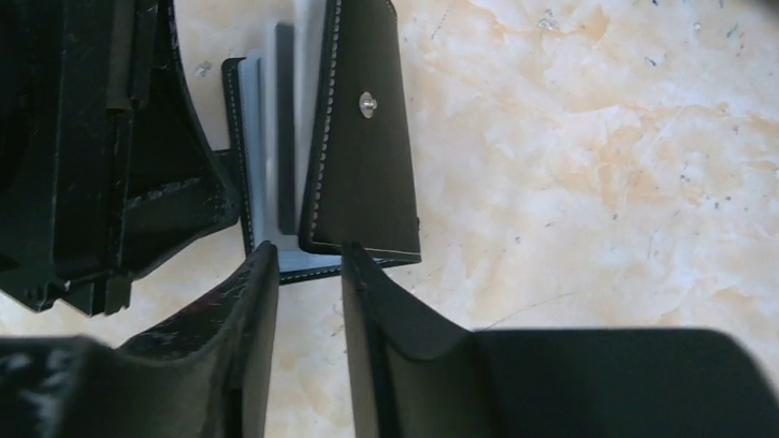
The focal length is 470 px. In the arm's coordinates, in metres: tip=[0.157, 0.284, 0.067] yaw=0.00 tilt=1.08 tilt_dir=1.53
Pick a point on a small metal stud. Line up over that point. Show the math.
Small metal stud: pixel (366, 100)
Where the gripper would land: (312, 247)
Error right in the picture ~ 0.020 m
Error up in the picture ~ 0.055 m
Picture right, in the arm's axes = (cos(yaw), sin(yaw)) = (cos(0.00), sin(0.00)) = (1.000, 0.000)
Picture up, in the arm's axes = (-sin(yaw), cos(yaw)) = (0.000, 1.000)
Move = error right * picture right + error up * picture up = 0.020 * (1.000, 0.000) + 0.055 * (0.000, 1.000) = (0.020, 0.055) m
Goal = tip + move = (0.157, 0.284) + (0.020, 0.055) = (0.177, 0.339) m
Length of the move = sqrt(0.020**2 + 0.055**2) = 0.059 m
Lined up before moving (within 0.02 m)? 0.059 >= 0.02, so no
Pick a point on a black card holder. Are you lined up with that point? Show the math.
Black card holder: pixel (360, 191)
Where the gripper would land: (312, 247)
Error right in the picture ~ 0.017 m
Error up in the picture ~ 0.020 m
Picture right, in the arm's axes = (cos(yaw), sin(yaw)) = (cos(0.00), sin(0.00)) = (1.000, 0.000)
Picture up, in the arm's axes = (-sin(yaw), cos(yaw)) = (0.000, 1.000)
Move = error right * picture right + error up * picture up = 0.017 * (1.000, 0.000) + 0.020 * (0.000, 1.000) = (0.017, 0.020) m
Goal = tip + move = (0.157, 0.284) + (0.017, 0.020) = (0.174, 0.304) m
Length of the move = sqrt(0.017**2 + 0.020**2) = 0.026 m
Lined up (within 0.02 m)? 0.026 >= 0.02, so no
